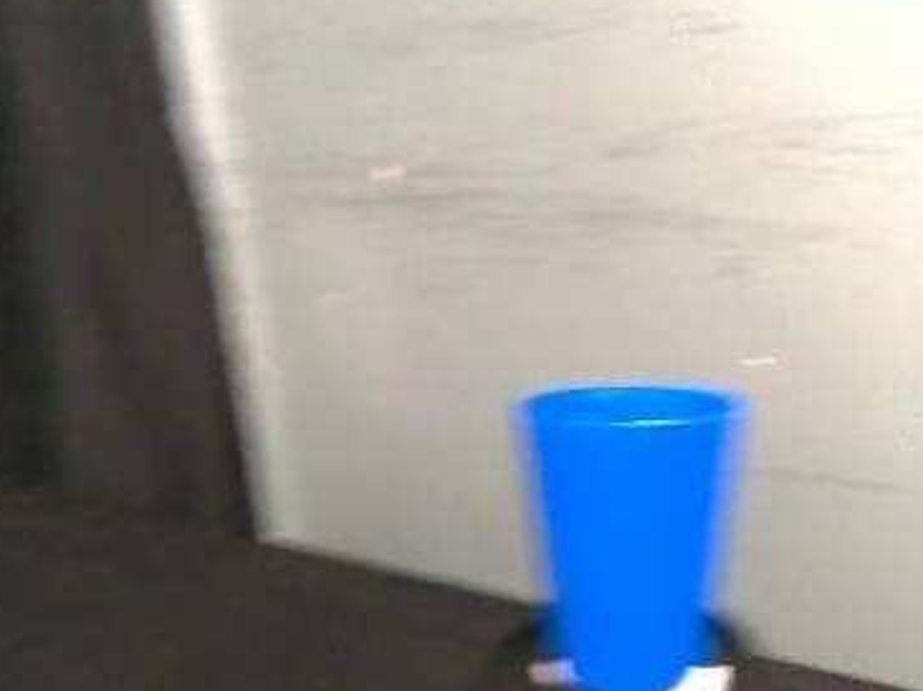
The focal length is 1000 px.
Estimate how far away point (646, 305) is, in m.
0.76
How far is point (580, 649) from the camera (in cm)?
28.2
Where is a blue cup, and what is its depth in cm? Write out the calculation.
Position in the image: (633, 466)
Edges: (542, 544), (719, 544)
Span in the image = 719 - 542 = 177 px
Real span ≈ 4.9 cm
Distance = focal length * real span / span in the image = 1000 * 4.9 / 177 = 27.7 cm
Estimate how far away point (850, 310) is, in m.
0.69
